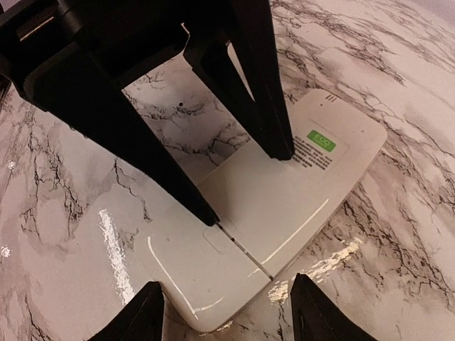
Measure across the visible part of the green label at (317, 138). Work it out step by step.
True size ≈ 1.5 cm
Endpoints: (309, 132), (334, 149)
Apparent size = √((334 − 309)² + (149 − 132)²) = 30 px
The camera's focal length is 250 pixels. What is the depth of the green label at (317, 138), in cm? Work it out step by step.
Distance from the camera = focal length × true size / apparent size = 250 × 1.5 / 30 = 12.5 cm
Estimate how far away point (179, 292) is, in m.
0.091
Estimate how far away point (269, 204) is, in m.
0.105
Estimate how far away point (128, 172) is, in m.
0.141
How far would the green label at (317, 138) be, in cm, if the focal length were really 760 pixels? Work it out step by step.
Distance from the camera = focal length × true size / apparent size = 760 × 1.5 / 30 = 38.0 cm
